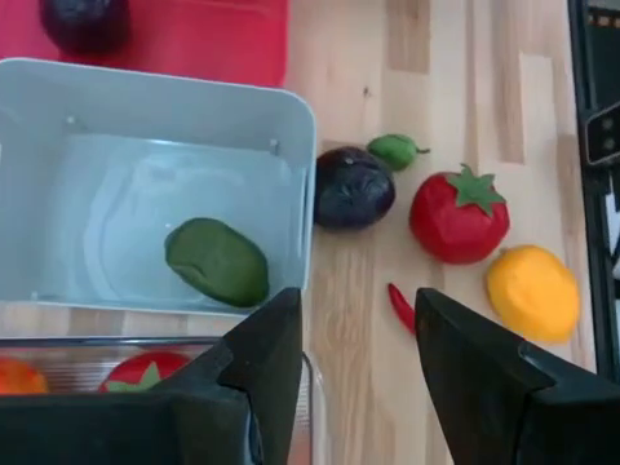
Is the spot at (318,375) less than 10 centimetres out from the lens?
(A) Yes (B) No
(B) No

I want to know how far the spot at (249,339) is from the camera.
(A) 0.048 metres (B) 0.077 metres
(B) 0.077 metres

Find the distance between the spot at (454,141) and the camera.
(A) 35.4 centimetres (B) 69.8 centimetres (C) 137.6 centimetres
(A) 35.4 centimetres

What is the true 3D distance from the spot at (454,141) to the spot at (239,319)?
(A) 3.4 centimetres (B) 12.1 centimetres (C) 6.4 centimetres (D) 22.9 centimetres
(D) 22.9 centimetres

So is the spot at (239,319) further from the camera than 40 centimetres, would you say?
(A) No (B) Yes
(A) No

